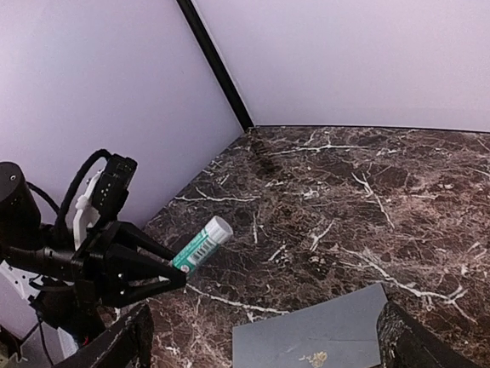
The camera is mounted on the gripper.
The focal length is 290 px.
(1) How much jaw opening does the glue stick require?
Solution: 2.3 cm.
